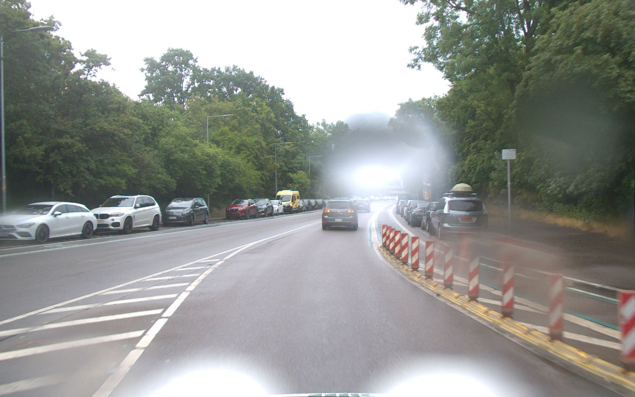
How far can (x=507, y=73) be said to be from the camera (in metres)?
31.5

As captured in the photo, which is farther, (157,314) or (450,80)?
(450,80)

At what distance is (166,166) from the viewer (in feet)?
124

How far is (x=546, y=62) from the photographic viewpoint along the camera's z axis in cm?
1555

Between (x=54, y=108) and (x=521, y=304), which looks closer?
(x=521, y=304)

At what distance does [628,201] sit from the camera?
18042 mm

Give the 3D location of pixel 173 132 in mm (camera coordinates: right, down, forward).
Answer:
(-10641, -4280, 38170)

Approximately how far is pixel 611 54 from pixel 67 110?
27.4 meters

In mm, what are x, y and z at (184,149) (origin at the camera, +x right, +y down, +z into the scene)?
(-9825, -3105, 37917)

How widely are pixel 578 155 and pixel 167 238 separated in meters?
15.6

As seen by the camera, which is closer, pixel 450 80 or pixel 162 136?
pixel 450 80

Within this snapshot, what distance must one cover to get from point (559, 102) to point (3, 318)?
12.9 metres

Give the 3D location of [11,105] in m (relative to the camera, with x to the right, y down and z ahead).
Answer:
(-14.11, -3.87, 24.21)

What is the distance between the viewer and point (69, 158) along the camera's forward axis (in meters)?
28.0

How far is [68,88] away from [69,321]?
22.2 m

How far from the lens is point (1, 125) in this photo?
2398cm

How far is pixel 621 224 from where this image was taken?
1892cm

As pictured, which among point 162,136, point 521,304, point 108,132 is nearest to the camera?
point 521,304

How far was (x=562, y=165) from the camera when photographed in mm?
19477

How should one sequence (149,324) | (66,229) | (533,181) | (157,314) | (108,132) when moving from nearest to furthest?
(149,324), (157,314), (66,229), (108,132), (533,181)

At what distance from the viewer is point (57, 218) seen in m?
19.7

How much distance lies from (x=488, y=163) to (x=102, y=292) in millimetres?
34348

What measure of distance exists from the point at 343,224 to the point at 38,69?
15.9 meters
